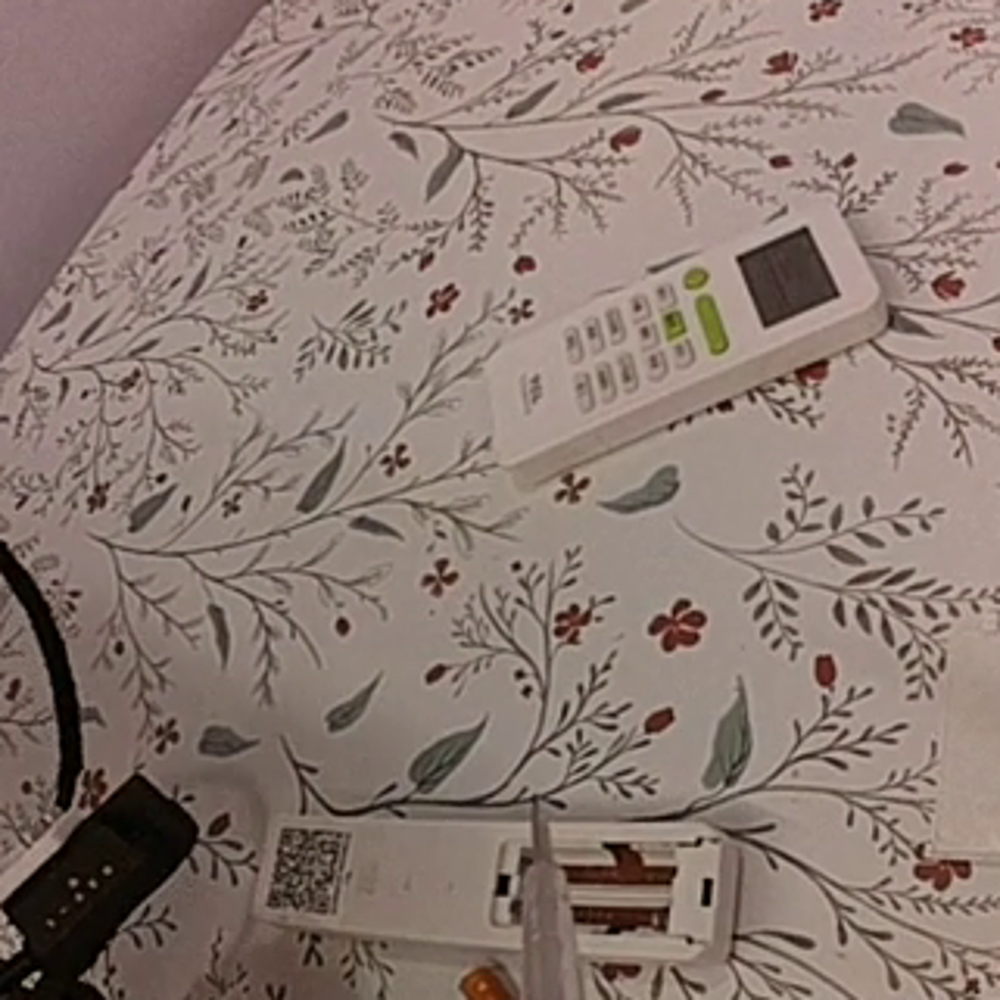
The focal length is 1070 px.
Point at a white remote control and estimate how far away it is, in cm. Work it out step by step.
Position in the image: (742, 313)
Opposite edges: (498, 421), (865, 258)
Apparent size = √((865 - 498)² + (421 - 258)²) = 402 px
Actual size ≈ 13.4 cm
Depth = focal length × actual size / apparent size = 1070 × 13.4 / 402 = 35.7 cm
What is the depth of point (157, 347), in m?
0.539
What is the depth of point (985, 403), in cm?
29.1
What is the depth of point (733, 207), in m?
0.377
